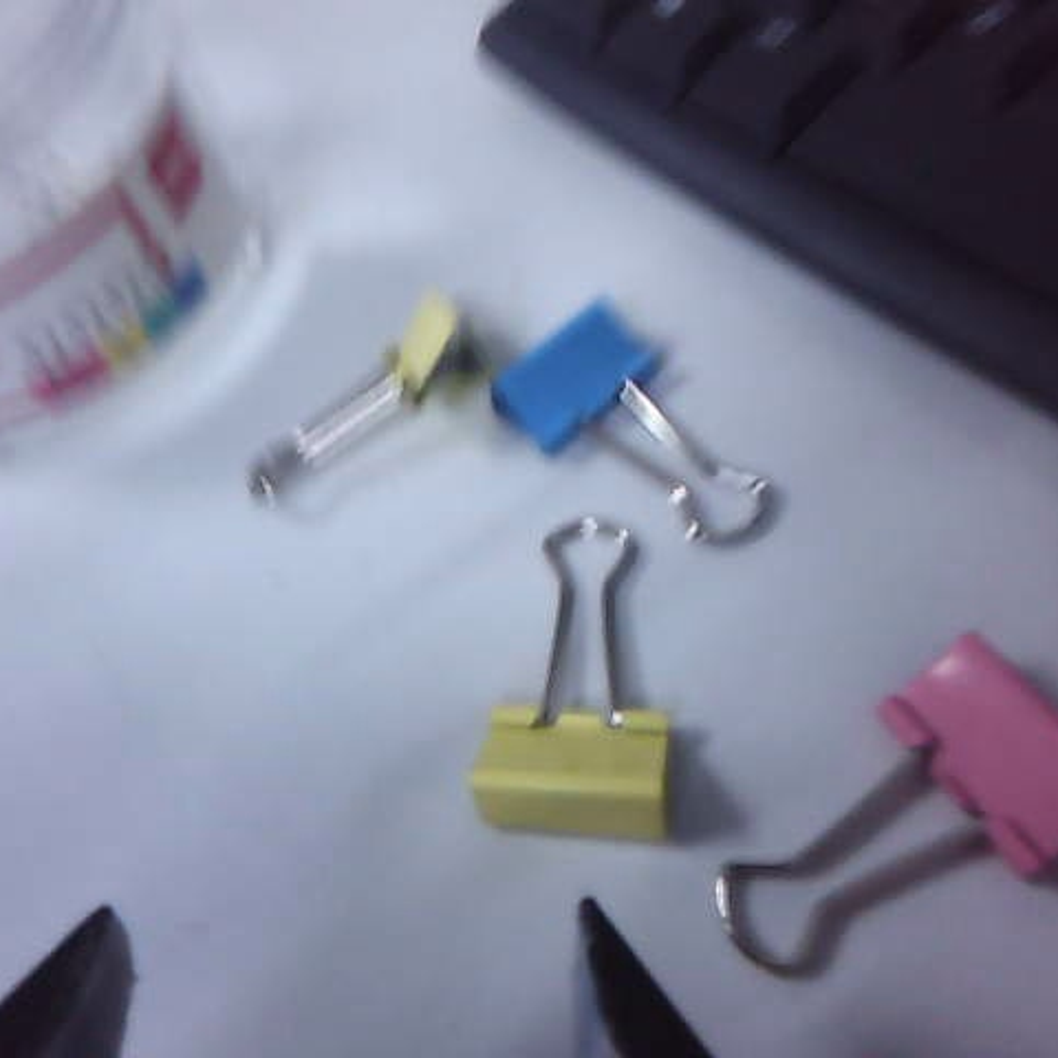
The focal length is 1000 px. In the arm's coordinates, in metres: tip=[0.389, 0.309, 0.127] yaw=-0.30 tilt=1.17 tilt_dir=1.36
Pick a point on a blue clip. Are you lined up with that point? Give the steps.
Blue clip: pixel (576, 375)
Spot straight below the gripper: (450, 998)
Error right in the picture ≈ 0.022 m
Error up in the picture ≈ 0.094 m
Picture right, in the arm's axes = (cos(yaw), sin(yaw)) = (cos(-0.30), sin(-0.30)) = (0.955, -0.296)
Picture up, in the arm's axes = (-sin(yaw), cos(yaw)) = (0.296, 0.955)
Move = error right * picture right + error up * picture up = 0.022 * (0.955, -0.296) + 0.094 * (0.296, 0.955) = (0.049, 0.083) m
Target = tip + move = (0.389, 0.309) + (0.049, 0.083) = (0.438, 0.392) m
Distance to move = sqrt(0.049^2 + 0.083^2) = 0.096 m
Lined up (within 0.02 m)? 0.096 >= 0.02, so no
